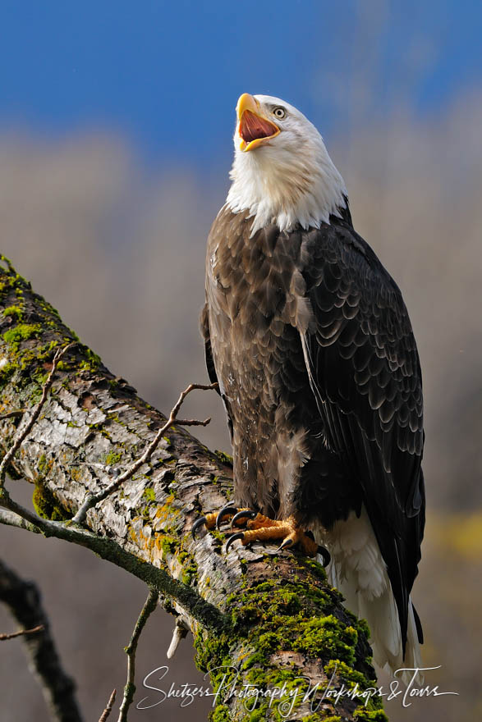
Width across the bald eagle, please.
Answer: Around 0.3 meters.
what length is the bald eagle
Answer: Around 0.9 meters.
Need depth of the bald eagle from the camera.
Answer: Around 1.5 meters.
